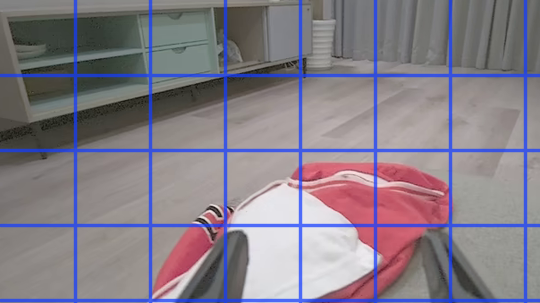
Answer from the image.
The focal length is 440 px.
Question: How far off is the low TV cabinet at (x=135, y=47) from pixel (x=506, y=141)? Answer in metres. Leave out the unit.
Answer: 1.62

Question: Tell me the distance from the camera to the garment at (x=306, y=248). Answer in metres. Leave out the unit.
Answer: 0.28

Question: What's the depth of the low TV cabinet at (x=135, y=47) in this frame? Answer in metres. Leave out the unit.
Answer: 2.04

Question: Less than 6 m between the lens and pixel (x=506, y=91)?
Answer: yes

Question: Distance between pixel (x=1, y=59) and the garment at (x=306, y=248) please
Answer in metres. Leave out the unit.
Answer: 1.65

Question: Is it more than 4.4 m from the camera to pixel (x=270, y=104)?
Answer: no

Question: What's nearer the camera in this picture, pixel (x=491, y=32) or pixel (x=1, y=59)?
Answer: pixel (x=1, y=59)

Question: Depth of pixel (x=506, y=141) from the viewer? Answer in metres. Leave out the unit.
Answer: 1.72

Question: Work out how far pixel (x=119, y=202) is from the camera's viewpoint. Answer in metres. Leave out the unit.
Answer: 1.34

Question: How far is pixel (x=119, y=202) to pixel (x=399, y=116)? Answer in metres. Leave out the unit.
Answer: 1.37

